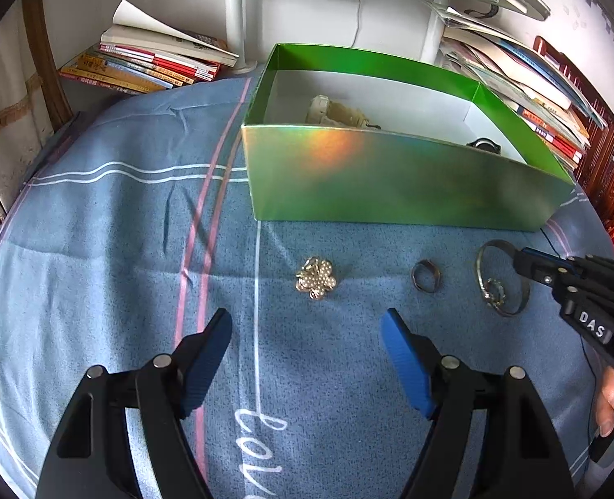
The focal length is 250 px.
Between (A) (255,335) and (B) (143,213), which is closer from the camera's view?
(A) (255,335)

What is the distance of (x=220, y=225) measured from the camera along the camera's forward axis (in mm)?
164

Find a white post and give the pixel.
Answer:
(234, 21)

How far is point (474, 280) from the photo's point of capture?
0.493 ft

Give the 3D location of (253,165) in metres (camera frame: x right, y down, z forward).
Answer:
(-0.028, -0.044, 0.124)

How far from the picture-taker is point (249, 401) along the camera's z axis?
10.7cm

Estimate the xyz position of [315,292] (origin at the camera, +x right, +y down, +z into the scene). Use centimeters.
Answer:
(0.5, 2.3, 13.2)

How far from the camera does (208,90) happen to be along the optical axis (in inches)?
10.65

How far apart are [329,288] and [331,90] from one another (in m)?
0.247

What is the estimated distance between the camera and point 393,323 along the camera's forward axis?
10.1 centimetres

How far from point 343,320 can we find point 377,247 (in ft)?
0.181

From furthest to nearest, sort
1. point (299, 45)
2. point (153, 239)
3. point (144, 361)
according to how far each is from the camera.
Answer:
point (299, 45) > point (153, 239) > point (144, 361)

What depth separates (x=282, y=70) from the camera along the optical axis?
23.8 cm

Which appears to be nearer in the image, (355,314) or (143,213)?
(355,314)

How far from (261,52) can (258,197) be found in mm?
424

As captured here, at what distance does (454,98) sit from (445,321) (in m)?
0.299

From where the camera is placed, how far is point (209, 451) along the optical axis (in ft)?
0.291

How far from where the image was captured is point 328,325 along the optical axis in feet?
0.435

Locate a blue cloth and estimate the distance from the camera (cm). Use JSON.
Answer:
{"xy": [99, 230], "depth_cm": 15.1}
